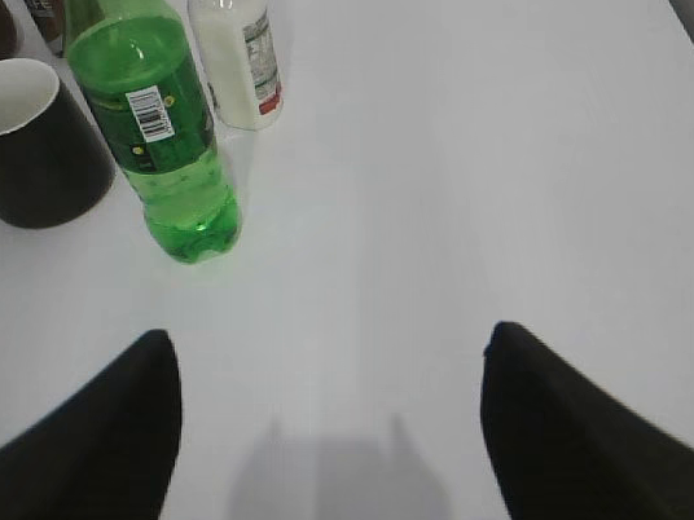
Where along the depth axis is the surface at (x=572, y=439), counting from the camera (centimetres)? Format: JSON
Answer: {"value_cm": 8.2}
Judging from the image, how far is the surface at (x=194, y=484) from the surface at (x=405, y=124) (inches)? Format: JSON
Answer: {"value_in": 11.4}
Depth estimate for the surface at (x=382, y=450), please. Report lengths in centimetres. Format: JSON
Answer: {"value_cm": 33.3}
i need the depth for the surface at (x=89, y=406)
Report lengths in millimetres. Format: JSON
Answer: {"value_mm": 90}
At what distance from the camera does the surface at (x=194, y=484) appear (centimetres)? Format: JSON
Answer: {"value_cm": 32.9}
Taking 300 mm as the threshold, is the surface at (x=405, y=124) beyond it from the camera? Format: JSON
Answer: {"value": true}
